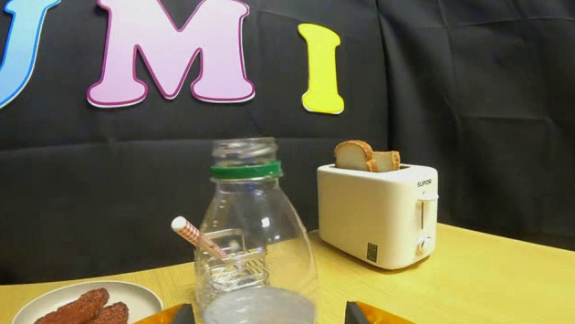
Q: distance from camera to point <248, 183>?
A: 12.3 centimetres
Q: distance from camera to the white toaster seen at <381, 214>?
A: 40.0 centimetres
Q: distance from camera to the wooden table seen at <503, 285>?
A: 29.4 centimetres
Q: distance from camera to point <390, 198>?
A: 38.7 centimetres
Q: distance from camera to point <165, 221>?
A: 49.1 centimetres
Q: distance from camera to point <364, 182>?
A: 42.4 centimetres
